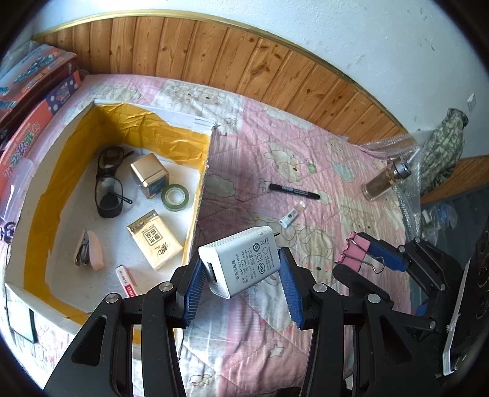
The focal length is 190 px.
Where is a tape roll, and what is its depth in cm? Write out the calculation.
Location: (174, 197)
Edge pixels: (160, 197), (189, 197)
Apparent size = 189 - 160 = 29 px
Physical size ≈ 4.8 cm
Distance from the camera = focal length · physical size / apparent size = 190 · 4.8 / 29 = 31.4 cm
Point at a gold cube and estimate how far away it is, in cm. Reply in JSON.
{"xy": [149, 174], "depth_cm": 26.1}
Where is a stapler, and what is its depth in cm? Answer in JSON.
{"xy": [88, 249], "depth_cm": 20.1}
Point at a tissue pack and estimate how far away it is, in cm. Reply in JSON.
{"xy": [154, 238], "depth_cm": 24.2}
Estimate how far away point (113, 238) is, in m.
0.240
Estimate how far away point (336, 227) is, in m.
0.413
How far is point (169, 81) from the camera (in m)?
0.451
